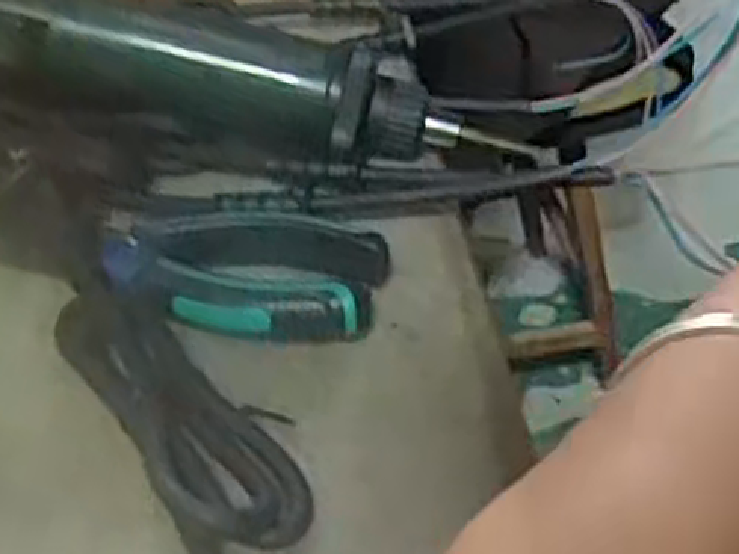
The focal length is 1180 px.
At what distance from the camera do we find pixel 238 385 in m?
0.359

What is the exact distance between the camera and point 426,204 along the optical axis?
1.393 ft

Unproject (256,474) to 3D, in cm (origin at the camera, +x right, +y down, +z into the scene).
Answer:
(-3.1, 5.4, 32.3)

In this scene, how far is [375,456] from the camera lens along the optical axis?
334 mm

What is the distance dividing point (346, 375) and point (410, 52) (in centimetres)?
20.3

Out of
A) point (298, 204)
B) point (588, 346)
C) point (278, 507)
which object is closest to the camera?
point (278, 507)

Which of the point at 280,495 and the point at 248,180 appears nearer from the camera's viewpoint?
the point at 280,495

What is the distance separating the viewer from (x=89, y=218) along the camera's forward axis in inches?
15.59

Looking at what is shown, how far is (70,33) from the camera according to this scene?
427mm

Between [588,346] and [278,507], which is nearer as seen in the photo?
[278,507]

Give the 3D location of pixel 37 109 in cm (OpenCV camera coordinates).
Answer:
(-12.8, -6.5, 45.0)

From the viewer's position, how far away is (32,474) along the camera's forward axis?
1.113ft

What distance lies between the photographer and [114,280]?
0.376 m

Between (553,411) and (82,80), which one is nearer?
(82,80)

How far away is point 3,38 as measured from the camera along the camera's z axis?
425 millimetres

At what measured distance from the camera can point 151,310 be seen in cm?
37.0

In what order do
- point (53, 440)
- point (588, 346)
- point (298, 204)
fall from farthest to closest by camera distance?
point (588, 346), point (298, 204), point (53, 440)

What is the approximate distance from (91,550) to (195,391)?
0.056 metres

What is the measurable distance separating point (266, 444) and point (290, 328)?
1.79 inches

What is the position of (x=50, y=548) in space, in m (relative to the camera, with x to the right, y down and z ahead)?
(-0.087, 0.074, 0.318)

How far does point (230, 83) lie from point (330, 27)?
10.9cm

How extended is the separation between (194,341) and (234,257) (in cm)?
4.2
